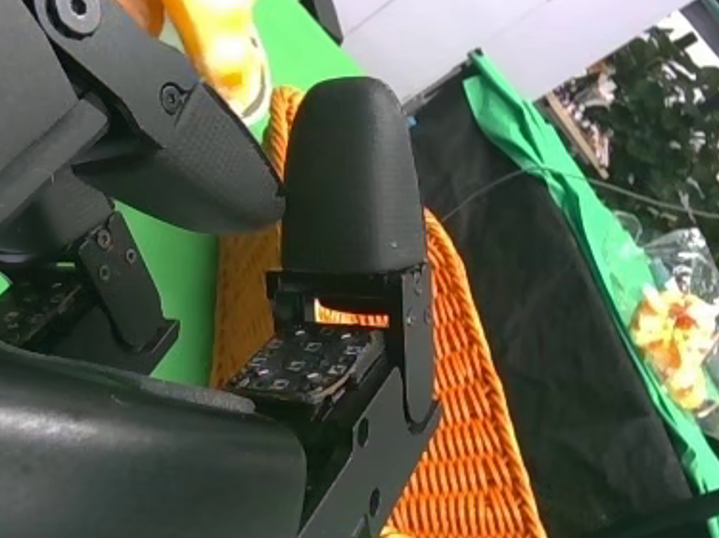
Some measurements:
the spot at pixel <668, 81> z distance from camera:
4.58 metres
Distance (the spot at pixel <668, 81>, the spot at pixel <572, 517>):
4.29 metres
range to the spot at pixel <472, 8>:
2.55 metres
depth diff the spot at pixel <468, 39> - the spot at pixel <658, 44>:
-2.00 metres
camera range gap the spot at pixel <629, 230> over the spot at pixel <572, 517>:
0.22 metres
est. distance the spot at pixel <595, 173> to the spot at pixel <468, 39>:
0.91 metres
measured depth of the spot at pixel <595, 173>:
3.18 metres
